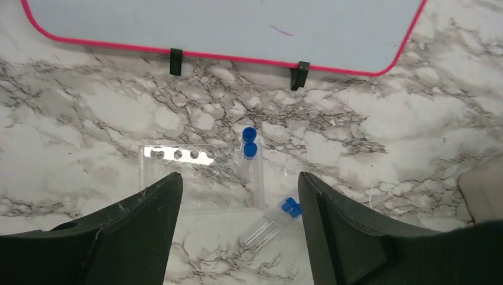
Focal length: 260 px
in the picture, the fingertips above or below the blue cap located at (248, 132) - Below.
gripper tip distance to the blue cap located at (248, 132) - 0.09 m.
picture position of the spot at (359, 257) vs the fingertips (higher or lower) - Lower.
